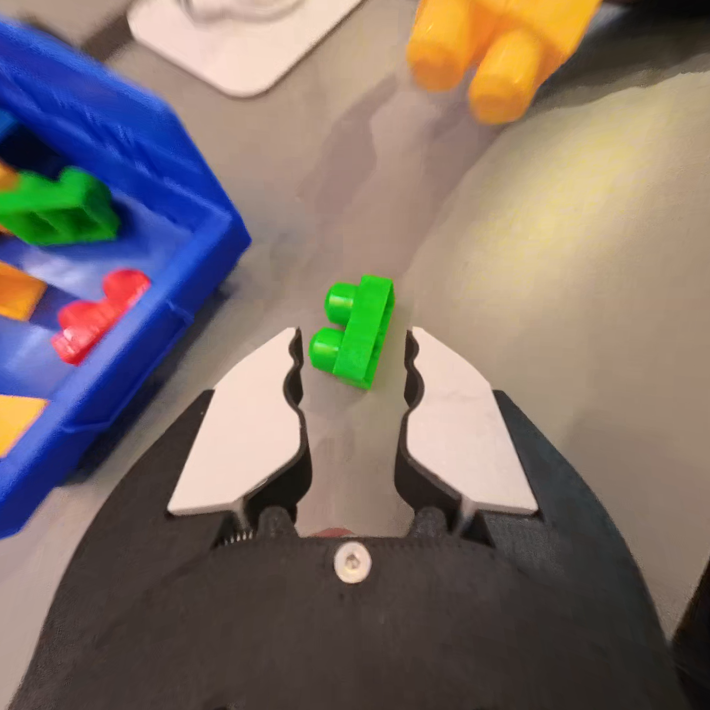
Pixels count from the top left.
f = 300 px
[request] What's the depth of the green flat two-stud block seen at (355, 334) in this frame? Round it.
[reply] The green flat two-stud block seen at (355, 334) sits about 0.17 m away.
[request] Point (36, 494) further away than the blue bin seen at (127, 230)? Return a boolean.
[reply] false
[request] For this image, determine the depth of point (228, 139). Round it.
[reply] Around 0.25 m.
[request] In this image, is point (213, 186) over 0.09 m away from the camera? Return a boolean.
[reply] true
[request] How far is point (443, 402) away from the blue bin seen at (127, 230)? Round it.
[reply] My estimate is 0.26 m.
